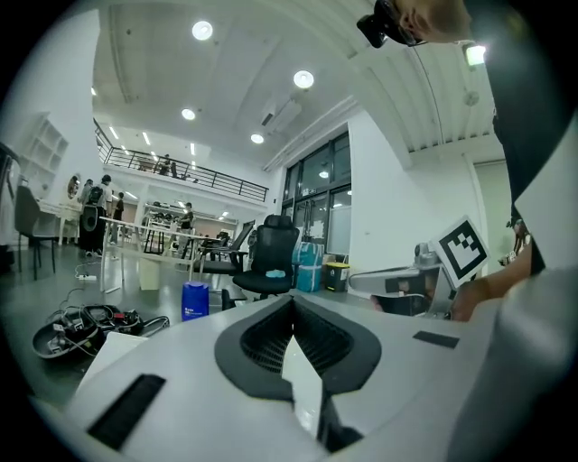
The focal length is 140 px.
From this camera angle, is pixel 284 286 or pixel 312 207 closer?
pixel 284 286

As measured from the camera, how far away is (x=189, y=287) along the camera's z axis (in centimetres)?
21.5

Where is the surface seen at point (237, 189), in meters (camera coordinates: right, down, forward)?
(-2.248, -1.728, 5.557)

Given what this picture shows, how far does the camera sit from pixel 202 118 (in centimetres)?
381.1

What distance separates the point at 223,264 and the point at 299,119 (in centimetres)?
503.2

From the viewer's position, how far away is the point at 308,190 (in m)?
4.426

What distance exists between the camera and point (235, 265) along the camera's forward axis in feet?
4.509

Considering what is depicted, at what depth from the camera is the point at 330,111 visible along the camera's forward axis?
10.064ft

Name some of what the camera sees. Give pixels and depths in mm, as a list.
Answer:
- blue bottle [195,300]: 212 mm

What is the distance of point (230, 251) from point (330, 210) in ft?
9.934

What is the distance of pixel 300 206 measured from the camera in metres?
4.733

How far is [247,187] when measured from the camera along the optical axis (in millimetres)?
5814

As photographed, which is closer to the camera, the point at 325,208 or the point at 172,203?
the point at 325,208

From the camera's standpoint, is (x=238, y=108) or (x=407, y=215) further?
(x=238, y=108)

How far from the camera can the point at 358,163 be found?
2.683 meters

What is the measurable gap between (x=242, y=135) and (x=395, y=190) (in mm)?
5868

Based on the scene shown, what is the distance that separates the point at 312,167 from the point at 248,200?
2908 millimetres

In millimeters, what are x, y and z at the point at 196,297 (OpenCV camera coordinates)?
(-179, 130, 215)
